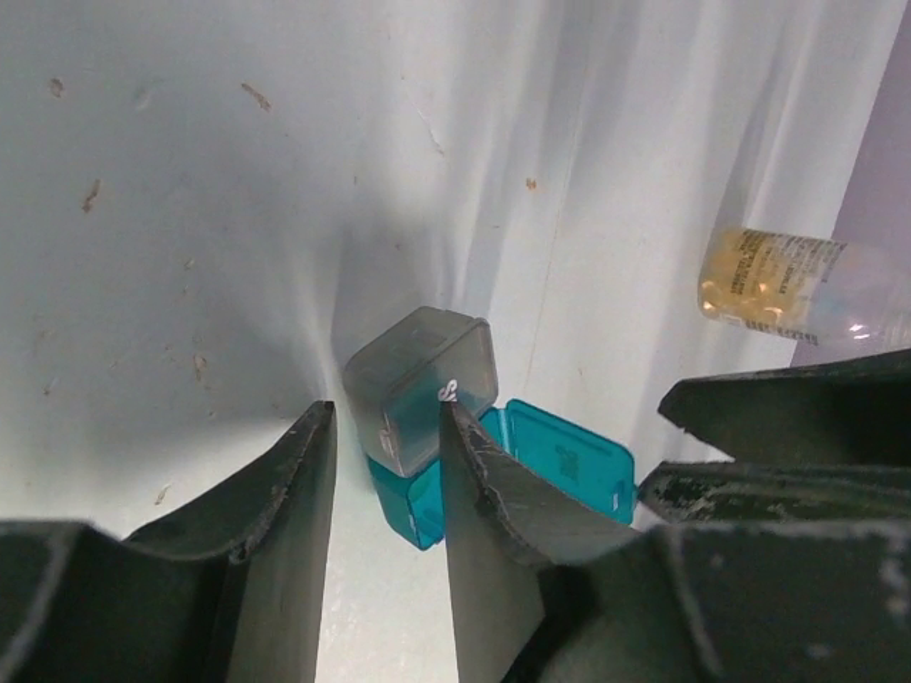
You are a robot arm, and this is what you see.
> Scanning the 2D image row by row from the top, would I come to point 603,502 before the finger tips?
no
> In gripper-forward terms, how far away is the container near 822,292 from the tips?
roughly 118 millimetres
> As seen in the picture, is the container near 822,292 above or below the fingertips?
above
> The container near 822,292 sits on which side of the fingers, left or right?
right
